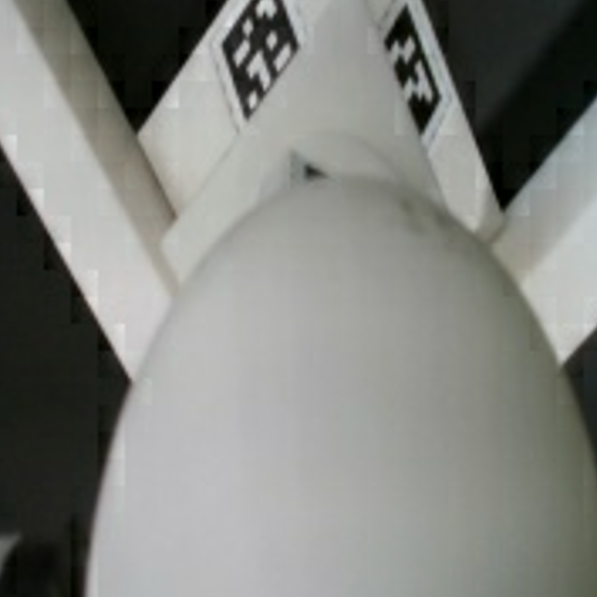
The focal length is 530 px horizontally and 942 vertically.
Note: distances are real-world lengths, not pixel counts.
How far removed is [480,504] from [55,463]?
0.630 ft

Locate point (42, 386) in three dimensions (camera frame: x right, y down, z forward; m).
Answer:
(-0.096, 0.018, 0.198)

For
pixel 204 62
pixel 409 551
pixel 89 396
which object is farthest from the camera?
pixel 89 396

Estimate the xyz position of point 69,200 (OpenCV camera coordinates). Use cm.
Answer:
(-6.5, -1.6, 15.2)

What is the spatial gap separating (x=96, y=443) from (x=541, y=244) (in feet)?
0.53

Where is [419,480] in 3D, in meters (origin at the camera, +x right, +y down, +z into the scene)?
(0.011, 0.009, 0.049)

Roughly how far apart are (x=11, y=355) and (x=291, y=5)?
4.99 inches

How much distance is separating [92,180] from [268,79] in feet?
0.17

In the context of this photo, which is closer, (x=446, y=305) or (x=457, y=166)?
(x=446, y=305)

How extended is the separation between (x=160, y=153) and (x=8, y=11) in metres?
0.05

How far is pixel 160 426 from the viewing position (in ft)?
0.18

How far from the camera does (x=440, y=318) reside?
52 millimetres

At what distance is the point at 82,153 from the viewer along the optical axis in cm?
14.9

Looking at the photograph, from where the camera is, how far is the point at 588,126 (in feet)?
0.55

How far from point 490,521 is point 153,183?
0.14 metres

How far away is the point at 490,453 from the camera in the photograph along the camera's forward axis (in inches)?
2.02

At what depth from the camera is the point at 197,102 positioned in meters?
0.17

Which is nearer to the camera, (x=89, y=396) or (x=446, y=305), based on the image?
(x=446, y=305)

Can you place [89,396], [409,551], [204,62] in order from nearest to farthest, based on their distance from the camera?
[409,551] → [204,62] → [89,396]

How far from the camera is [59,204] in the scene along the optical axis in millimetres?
152

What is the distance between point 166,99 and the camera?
0.554 feet

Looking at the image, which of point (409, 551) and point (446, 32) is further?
point (446, 32)

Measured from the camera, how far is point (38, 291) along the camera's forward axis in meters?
0.19
